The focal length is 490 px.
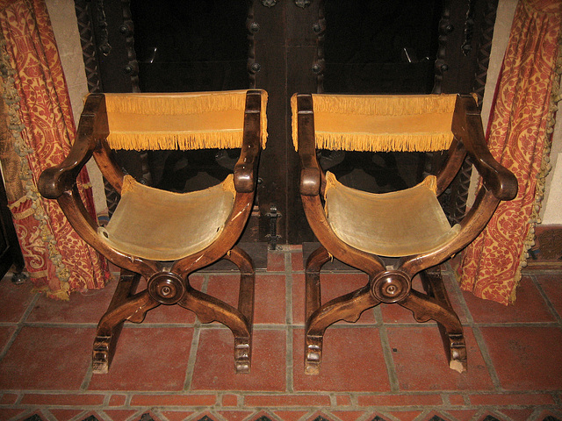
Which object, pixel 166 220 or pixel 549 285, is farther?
pixel 549 285

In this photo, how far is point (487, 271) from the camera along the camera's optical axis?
7.71ft

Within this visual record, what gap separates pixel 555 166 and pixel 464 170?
47 cm

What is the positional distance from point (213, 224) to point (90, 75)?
0.95m

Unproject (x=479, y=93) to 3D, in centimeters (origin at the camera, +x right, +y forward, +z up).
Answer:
(93, 228, 55)

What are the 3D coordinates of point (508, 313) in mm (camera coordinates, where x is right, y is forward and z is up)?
(1094, 2342, -495)

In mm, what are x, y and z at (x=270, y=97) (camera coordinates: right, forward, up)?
(-49, 2355, 545)

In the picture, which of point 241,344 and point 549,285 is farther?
point 549,285

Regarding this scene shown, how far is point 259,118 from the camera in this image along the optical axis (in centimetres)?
202

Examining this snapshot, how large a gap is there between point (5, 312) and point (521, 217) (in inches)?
97.2

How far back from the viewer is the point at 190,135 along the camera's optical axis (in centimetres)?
218

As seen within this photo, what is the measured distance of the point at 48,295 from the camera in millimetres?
2430

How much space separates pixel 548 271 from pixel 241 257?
163 cm

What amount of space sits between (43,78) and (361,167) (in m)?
1.55

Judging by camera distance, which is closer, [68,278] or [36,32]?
[36,32]

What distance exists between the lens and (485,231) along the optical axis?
7.58ft

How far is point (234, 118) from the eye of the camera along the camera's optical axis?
2.16 meters

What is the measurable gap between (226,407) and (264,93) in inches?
51.5

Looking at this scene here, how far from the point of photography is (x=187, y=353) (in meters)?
2.14

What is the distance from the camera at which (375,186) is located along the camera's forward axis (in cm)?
266

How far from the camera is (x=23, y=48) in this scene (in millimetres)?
1937
